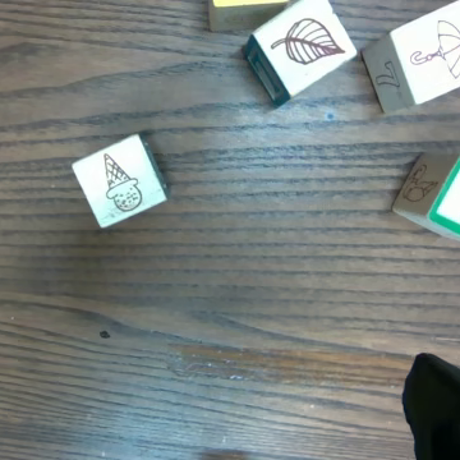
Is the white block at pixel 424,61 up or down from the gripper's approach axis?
Up
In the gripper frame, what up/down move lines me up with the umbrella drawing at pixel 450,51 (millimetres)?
Up: 65 millimetres
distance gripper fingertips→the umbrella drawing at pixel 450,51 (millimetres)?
159 millimetres
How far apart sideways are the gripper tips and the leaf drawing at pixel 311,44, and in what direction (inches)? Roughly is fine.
Right: 2 inches
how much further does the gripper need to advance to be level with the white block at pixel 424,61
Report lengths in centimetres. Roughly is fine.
10 centimetres
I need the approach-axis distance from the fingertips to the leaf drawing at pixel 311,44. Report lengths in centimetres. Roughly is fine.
10 centimetres
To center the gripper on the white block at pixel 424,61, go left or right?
Right
